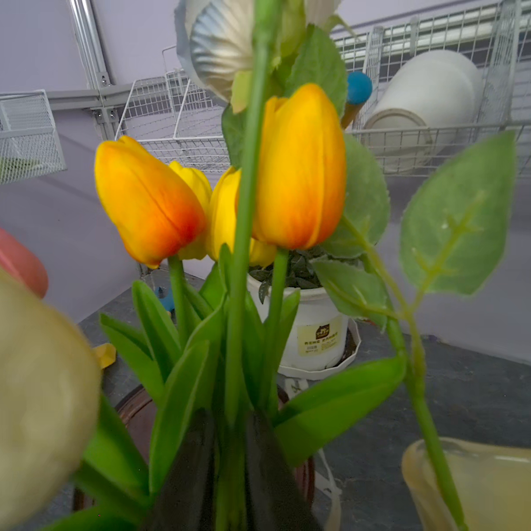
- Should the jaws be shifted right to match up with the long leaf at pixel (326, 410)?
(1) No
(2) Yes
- (2) Yes
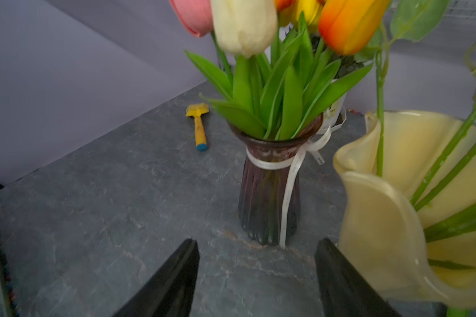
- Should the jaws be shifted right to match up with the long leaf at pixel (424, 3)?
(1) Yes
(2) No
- (1) Yes
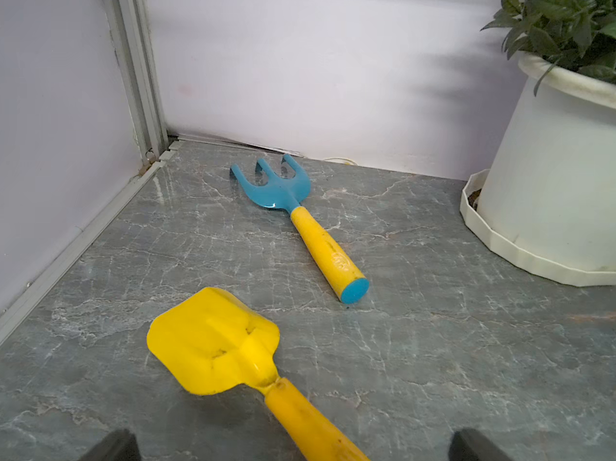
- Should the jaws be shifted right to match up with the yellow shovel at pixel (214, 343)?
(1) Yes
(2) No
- (2) No
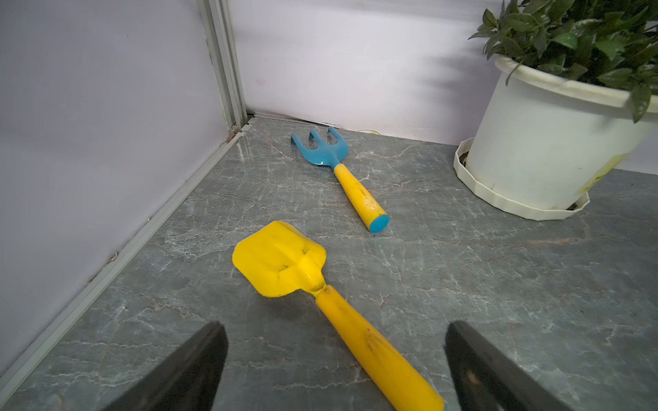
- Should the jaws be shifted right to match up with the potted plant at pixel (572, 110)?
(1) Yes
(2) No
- (1) Yes
